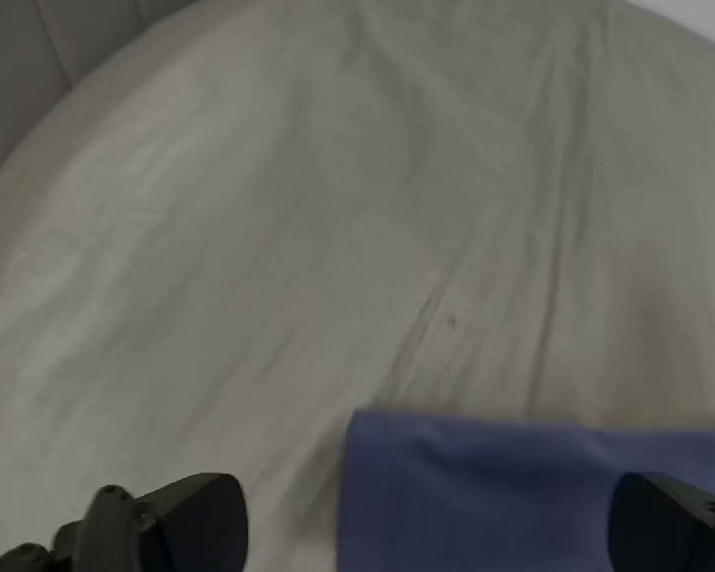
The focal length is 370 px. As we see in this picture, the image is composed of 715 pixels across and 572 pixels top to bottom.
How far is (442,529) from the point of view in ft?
0.301

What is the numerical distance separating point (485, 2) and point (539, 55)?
0.155 meters

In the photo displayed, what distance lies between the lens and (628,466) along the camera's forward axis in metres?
0.092

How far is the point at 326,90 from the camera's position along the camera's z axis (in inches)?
8.66

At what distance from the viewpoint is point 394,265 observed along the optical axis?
14.4 centimetres

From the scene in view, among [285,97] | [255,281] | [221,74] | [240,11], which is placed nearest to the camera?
[255,281]

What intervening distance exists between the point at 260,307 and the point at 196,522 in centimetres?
8.5

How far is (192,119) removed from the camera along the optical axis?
0.727ft

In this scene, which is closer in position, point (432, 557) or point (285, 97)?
point (432, 557)

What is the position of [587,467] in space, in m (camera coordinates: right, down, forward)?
(0.074, 0.060, 0.094)

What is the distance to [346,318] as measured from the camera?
13.4cm

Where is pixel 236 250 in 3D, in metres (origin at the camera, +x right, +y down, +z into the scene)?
(-0.053, -0.016, 0.156)

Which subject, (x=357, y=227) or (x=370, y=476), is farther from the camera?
(x=357, y=227)

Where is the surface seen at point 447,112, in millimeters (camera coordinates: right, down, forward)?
(49, -104, 197)

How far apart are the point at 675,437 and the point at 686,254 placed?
99 mm

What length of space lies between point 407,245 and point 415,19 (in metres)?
0.276

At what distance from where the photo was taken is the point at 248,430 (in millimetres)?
116

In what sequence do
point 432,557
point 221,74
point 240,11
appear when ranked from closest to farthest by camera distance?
point 432,557, point 221,74, point 240,11

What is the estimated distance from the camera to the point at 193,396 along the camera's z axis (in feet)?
0.408

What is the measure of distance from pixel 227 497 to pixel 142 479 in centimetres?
5.5

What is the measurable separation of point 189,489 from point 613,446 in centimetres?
13.0

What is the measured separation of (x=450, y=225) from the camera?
0.499 feet
